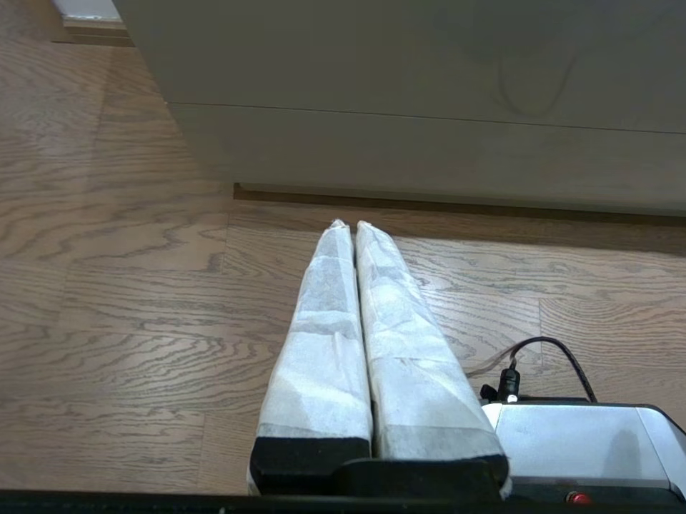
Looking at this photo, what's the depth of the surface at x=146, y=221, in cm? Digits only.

91.3

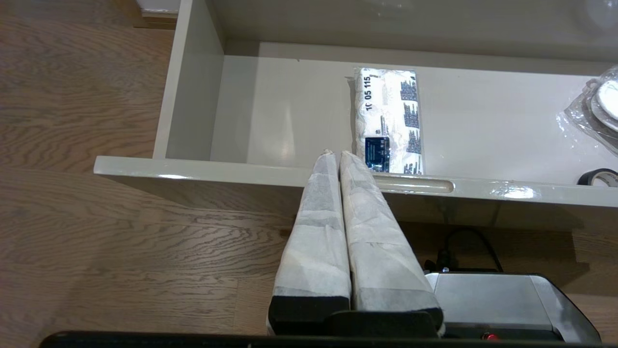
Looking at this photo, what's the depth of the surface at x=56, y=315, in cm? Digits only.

82.4

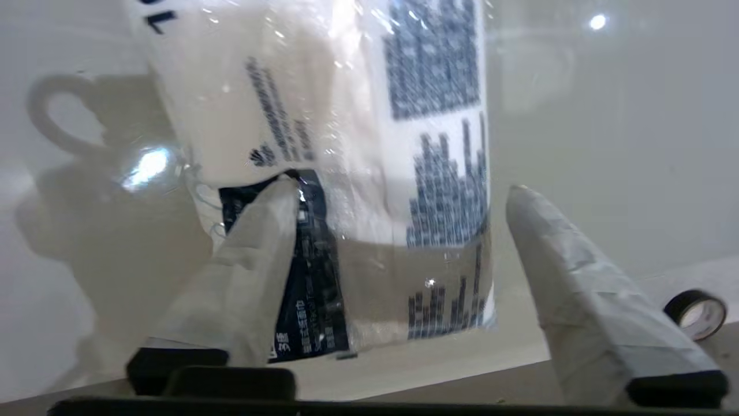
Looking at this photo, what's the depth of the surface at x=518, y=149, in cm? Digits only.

38.0

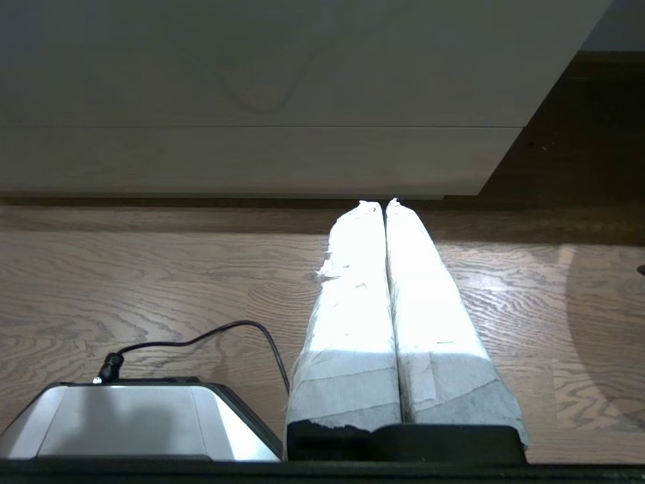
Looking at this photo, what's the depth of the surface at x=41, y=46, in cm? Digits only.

50.9

